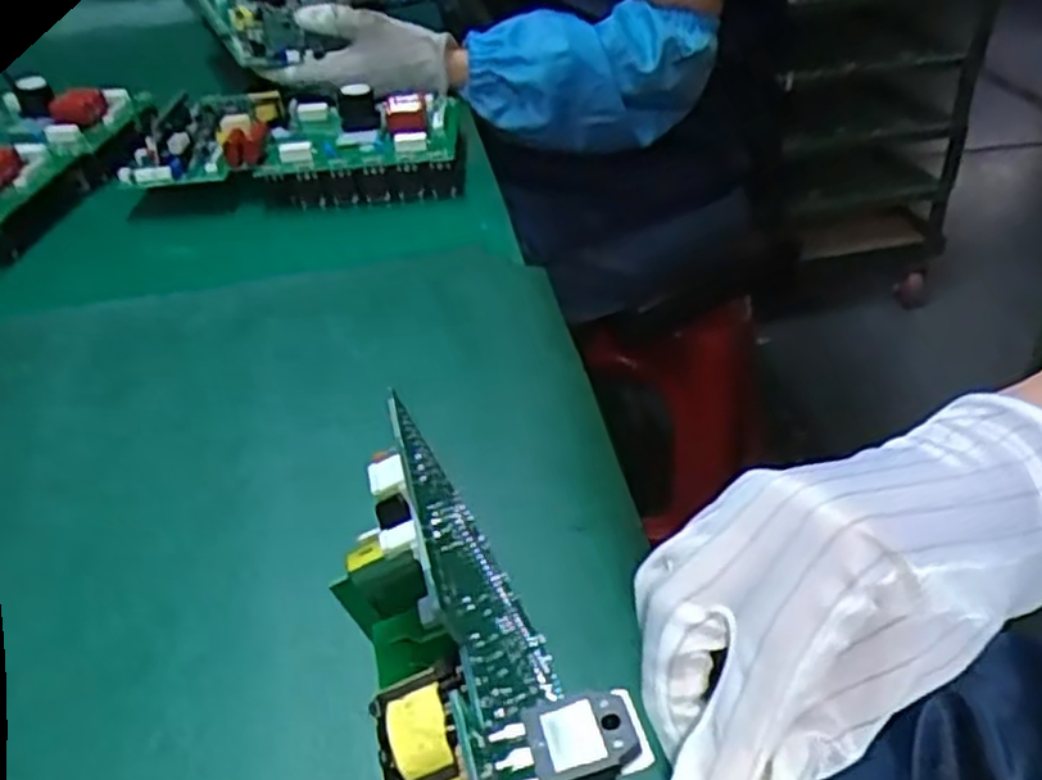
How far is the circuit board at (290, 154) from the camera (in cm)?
63.9
